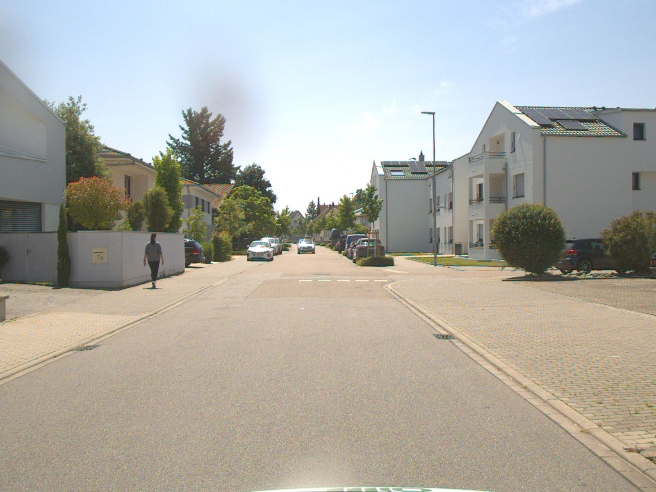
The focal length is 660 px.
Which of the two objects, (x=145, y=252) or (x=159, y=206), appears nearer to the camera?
(x=145, y=252)

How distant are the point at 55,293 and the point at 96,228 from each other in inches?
230

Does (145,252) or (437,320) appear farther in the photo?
(145,252)

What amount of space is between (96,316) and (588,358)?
1022 cm

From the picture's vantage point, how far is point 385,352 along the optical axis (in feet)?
30.4

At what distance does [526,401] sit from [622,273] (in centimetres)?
2004

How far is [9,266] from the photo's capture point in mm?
22028

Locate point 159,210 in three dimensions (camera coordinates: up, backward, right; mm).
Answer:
(1419, -28355, -7169)

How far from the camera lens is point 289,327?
11696 millimetres

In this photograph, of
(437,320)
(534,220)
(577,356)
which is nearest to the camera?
(577,356)

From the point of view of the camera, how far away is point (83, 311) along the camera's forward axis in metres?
15.2

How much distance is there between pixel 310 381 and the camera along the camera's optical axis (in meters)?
7.26

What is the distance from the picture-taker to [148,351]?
9.63 metres

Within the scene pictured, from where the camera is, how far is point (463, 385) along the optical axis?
7117 mm

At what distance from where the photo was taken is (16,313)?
15.0m

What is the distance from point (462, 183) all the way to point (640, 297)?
4115cm

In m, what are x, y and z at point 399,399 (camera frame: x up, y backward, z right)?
(-1.44, -6.54, 0.70)

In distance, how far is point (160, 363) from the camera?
28.2 ft

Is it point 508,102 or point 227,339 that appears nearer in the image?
point 227,339

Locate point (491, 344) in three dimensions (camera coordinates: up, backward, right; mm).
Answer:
(-1381, -9718, 2415)

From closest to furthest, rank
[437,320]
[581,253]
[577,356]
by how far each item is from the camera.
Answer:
[577,356]
[437,320]
[581,253]

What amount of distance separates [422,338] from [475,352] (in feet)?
4.45

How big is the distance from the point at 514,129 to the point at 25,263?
30436 mm
